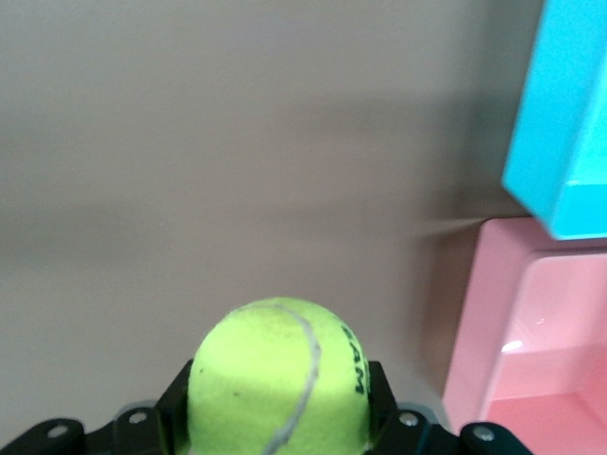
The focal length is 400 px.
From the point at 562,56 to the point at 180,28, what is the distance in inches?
12.42

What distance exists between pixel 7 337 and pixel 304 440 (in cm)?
45.2

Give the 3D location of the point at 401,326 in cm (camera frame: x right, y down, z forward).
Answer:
(12.2, 12.3, 48.8)

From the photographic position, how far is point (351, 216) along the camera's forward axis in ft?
1.349

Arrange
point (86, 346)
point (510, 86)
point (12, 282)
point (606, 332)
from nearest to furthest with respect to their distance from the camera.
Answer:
point (510, 86), point (12, 282), point (86, 346), point (606, 332)

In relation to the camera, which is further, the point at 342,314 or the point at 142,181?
the point at 342,314

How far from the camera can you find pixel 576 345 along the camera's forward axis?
54.0cm

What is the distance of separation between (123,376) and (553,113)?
53.0 centimetres

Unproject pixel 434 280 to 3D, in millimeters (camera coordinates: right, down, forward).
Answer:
(154, 62, 462)

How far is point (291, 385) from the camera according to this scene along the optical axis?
0.117m

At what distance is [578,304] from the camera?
19.94 inches

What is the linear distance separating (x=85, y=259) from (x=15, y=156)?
0.366ft

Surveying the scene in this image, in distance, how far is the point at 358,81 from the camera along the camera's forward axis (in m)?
0.353

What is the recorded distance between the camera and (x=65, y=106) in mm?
336

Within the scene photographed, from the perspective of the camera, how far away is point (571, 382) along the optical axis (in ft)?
1.883

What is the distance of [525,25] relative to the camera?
346mm

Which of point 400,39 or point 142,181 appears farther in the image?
point 142,181
